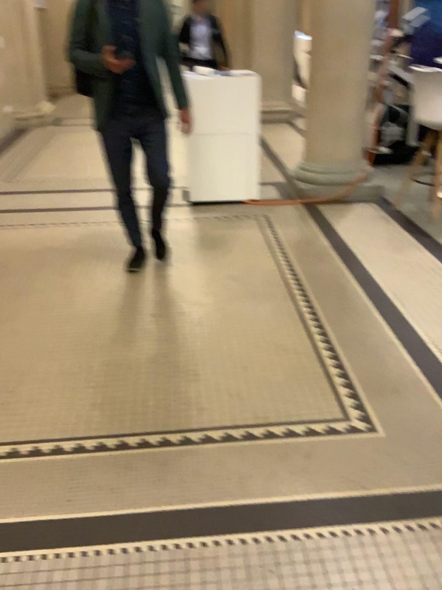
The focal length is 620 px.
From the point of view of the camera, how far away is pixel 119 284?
3727mm

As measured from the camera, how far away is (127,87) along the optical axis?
354 cm

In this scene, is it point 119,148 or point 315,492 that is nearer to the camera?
point 315,492

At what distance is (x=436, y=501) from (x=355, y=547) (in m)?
0.35

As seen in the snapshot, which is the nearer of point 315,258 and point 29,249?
point 315,258

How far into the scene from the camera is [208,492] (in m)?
2.07

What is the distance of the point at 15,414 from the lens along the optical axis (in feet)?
8.23

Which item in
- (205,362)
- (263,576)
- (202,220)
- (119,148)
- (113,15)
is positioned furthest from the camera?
(202,220)

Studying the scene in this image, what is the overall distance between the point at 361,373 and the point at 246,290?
1064mm

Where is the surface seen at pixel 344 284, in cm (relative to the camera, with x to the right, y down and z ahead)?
(73, -6, 366)

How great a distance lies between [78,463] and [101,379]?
1.85ft

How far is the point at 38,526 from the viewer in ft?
6.37

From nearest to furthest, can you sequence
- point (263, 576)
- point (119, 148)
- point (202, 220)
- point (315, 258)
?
point (263, 576) < point (119, 148) < point (315, 258) < point (202, 220)

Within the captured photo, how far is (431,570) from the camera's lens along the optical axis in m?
1.77

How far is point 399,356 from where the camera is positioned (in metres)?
2.87

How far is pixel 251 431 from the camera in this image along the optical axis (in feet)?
7.80

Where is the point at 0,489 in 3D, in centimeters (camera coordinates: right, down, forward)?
(-76, 67, 211)

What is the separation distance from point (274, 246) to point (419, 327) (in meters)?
1.41

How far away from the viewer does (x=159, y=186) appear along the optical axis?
3.80m

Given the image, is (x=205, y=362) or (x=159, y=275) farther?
(x=159, y=275)

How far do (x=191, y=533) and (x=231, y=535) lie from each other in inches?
5.0

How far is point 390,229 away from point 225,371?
2.34 meters

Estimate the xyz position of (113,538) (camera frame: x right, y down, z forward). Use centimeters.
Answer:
(-33, 75, 190)
